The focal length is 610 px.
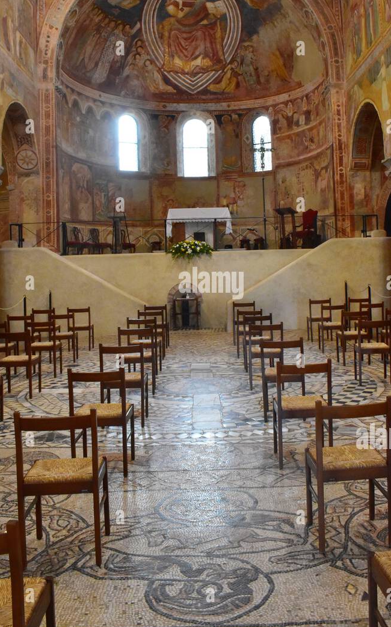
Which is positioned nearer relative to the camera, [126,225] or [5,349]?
[5,349]

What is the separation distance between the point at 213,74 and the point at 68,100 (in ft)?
23.7

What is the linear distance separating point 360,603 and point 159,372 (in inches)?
324

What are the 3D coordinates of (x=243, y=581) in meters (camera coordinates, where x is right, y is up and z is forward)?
(0.30, -1.65, 3.77)

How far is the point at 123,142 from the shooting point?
87.7 feet

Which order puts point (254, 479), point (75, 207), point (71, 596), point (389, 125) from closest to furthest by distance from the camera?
point (71, 596), point (254, 479), point (389, 125), point (75, 207)

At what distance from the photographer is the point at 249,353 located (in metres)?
9.73

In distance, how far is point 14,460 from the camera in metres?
6.40

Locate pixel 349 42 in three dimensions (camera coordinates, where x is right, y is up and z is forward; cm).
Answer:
(511, 903, 2016)

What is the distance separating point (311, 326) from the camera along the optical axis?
14925 millimetres

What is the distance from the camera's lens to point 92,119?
25.1m

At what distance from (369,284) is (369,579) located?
15.4 m

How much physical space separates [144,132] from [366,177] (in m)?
10.7

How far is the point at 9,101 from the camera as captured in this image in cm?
1748

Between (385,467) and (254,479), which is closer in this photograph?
(385,467)

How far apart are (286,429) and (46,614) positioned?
4822 millimetres

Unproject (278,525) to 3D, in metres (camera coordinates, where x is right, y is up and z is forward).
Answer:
(0.63, -1.60, 4.60)

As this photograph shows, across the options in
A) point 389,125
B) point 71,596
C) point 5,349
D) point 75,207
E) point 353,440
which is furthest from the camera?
point 75,207

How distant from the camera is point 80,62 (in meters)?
23.7

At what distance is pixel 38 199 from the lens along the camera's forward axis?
814 inches

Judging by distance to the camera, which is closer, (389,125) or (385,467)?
(385,467)

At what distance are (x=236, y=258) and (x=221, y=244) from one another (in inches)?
311

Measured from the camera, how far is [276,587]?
3.68m
